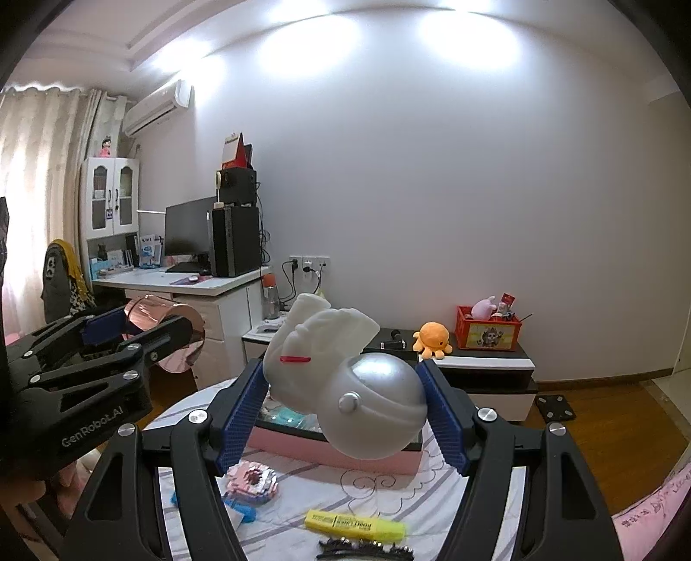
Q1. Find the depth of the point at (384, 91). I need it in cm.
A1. 115.1 centimeters

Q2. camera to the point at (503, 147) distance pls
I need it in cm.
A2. 107.8 centimeters

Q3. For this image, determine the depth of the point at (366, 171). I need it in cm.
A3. 130.7 centimeters

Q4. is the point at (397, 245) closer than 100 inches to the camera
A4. yes

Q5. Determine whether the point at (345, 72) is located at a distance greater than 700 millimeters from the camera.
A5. yes

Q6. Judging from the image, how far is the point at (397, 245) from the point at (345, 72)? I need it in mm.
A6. 1110 millimeters

